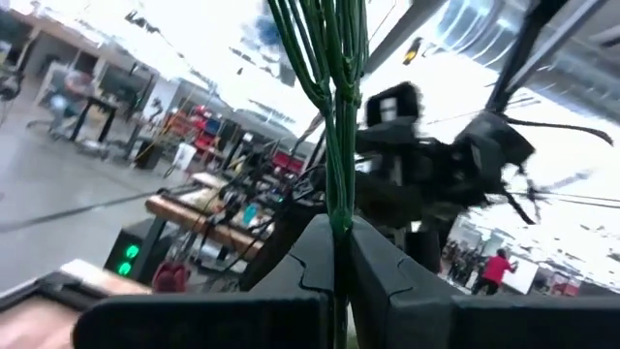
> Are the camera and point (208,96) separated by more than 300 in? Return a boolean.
false
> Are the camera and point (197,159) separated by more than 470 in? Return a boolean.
false
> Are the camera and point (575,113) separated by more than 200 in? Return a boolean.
false
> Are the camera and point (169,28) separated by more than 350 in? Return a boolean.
false
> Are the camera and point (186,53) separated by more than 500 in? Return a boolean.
false
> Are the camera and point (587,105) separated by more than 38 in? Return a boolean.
true
